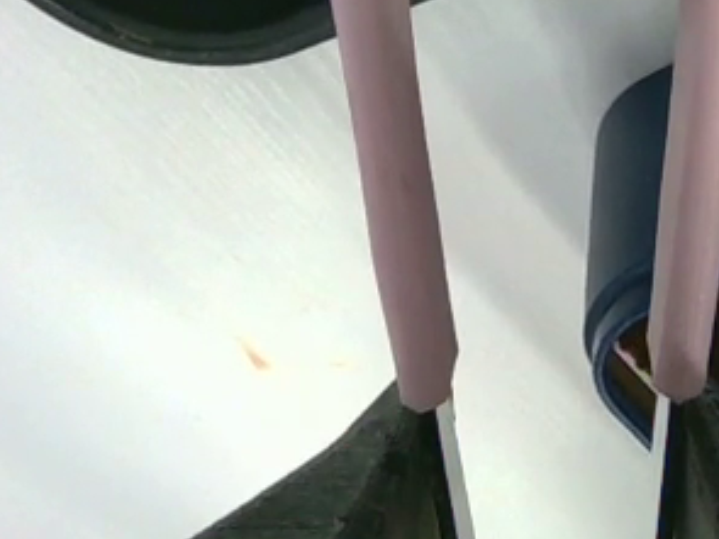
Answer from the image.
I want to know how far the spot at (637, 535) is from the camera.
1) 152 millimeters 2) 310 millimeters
2
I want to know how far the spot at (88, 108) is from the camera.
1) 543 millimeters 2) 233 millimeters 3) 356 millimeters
2
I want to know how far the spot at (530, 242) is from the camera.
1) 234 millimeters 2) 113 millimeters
1
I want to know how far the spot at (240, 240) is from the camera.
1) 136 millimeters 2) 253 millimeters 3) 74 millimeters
2
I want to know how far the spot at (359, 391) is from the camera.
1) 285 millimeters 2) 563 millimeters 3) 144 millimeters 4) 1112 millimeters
1
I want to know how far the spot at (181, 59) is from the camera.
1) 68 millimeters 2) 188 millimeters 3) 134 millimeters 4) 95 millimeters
2
